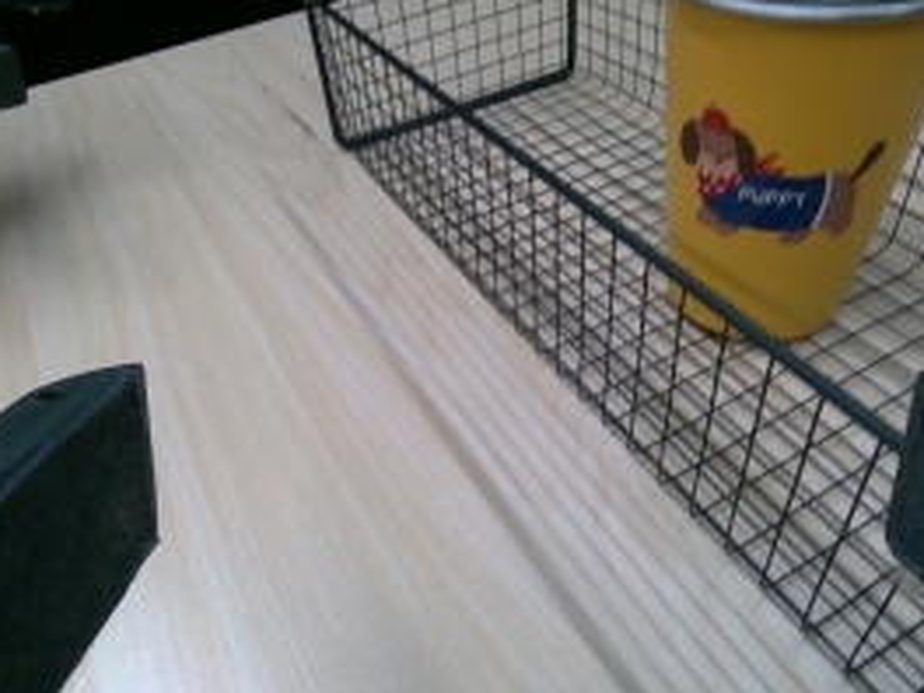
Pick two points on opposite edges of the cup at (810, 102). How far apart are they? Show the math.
Physical span ≈ 7.3 cm
Endpoints: (665, 32), (907, 150)
Span in pixels = √((907 - 665)² + (150 - 32)²) = 269 px
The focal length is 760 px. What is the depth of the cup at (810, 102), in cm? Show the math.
Depth = focal length · physical span / span in pixels = 760 · 7.3 / 269 = 20.6 cm
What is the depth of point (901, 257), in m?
0.287
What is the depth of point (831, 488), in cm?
21.1
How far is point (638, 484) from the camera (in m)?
0.223
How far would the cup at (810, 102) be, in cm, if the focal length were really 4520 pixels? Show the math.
Depth = focal length · physical span / span in pixels = 4520 · 7.3 / 269 = 122.7 cm
